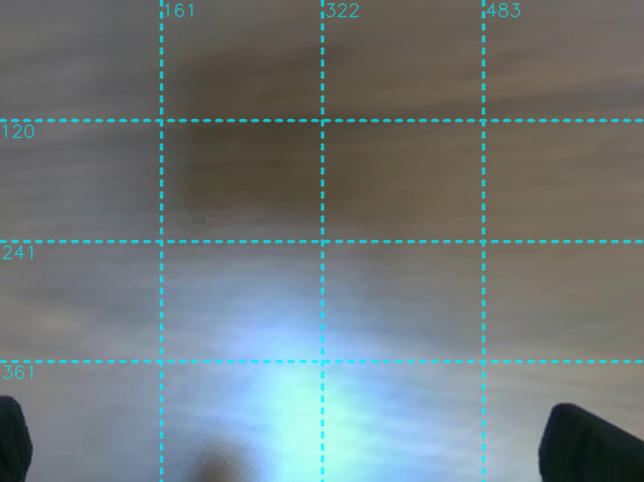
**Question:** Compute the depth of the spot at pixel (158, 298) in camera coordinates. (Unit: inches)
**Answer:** Close to 9.1 in.

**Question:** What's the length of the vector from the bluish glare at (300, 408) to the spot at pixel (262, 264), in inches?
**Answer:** My estimate is 2.6 in.

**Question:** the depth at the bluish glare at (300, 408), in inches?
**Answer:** Roughly 9.1 in from the viewpoint.

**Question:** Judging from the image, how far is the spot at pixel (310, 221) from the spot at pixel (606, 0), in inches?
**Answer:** Roughly 5.8 in.

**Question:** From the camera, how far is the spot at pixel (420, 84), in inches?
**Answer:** 9.0 in.

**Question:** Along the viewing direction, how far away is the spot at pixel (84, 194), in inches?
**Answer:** The camera is 9.1 in from the spot at pixel (84, 194).

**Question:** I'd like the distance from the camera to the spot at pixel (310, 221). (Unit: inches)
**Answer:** Around 9.1 in.

